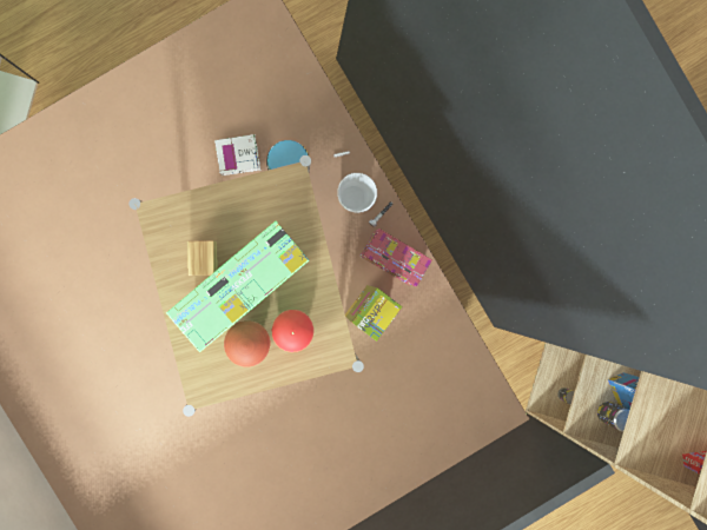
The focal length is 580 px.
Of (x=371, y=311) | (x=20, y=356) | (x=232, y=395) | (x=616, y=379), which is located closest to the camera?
(x=232, y=395)

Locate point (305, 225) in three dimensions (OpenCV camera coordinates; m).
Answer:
(-0.072, -0.059, 0.872)

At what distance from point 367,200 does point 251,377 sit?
571 mm

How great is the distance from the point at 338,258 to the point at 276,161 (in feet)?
0.92

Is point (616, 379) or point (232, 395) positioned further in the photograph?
point (616, 379)

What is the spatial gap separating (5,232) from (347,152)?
0.79 m

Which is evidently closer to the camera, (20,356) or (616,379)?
(20,356)

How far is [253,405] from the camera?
51.58 inches

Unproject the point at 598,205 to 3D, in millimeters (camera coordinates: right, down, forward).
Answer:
(459, -112, 1141)

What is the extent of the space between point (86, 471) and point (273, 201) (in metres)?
0.84

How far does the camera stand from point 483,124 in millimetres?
1393

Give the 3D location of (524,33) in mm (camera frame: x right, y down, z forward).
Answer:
(296, -401, 1045)

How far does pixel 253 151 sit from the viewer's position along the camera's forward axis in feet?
4.21

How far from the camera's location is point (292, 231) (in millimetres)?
870

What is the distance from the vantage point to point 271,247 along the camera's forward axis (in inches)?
25.95

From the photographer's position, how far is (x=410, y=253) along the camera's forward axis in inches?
49.95

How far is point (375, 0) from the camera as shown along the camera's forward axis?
5.162 feet

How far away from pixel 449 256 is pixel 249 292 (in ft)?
5.62

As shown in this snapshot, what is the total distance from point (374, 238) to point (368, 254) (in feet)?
0.12

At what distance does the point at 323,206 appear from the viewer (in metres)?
1.33

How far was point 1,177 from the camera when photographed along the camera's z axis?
4.109ft

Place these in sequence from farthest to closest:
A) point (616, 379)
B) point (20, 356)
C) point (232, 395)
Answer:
1. point (616, 379)
2. point (20, 356)
3. point (232, 395)
